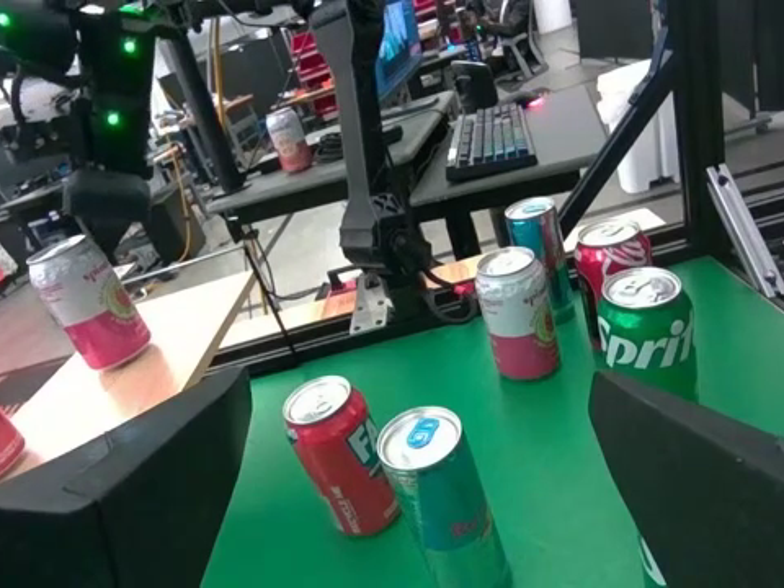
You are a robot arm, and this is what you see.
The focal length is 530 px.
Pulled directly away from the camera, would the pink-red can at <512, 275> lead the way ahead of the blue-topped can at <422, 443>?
Yes.
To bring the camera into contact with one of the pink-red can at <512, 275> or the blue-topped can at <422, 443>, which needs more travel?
The pink-red can.
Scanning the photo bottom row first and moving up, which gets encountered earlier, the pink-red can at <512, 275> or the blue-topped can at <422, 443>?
The blue-topped can.
